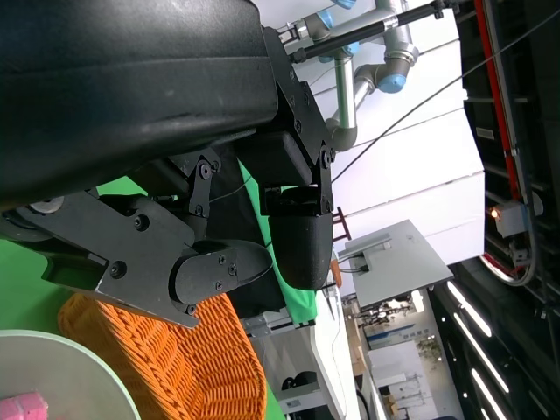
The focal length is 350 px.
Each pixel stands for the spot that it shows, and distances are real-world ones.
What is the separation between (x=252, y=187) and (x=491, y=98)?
341.5 centimetres

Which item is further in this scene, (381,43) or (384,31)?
(381,43)

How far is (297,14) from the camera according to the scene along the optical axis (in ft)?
5.216

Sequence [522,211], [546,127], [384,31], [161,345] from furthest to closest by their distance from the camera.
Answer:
[522,211] → [546,127] → [384,31] → [161,345]

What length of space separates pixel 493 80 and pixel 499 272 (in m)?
2.364

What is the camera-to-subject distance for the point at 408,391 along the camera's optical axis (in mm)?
4554

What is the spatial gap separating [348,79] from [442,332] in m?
4.299

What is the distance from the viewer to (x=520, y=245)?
3.886m

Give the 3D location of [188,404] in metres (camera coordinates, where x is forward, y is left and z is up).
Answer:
(0.411, 0.118, -0.237)

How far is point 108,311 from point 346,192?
5.719 ft

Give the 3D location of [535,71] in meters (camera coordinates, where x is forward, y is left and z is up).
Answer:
(2.841, -2.107, 1.176)

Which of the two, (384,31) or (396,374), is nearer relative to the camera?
(384,31)

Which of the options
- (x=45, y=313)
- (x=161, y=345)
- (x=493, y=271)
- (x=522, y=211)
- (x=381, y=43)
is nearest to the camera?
(x=45, y=313)

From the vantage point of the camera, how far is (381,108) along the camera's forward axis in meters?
1.800

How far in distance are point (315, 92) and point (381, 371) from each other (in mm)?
4120

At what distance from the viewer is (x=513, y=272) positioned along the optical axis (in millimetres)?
4124

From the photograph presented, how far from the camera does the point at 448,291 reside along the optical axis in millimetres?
4500

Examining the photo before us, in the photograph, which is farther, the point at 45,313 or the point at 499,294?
the point at 499,294

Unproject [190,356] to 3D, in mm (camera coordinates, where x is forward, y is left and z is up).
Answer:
(448, 126, -193)

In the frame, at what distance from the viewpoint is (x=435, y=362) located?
4565 millimetres

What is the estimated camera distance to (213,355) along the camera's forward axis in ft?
1.504

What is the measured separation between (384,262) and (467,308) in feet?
12.713

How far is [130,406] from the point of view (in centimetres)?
22.8
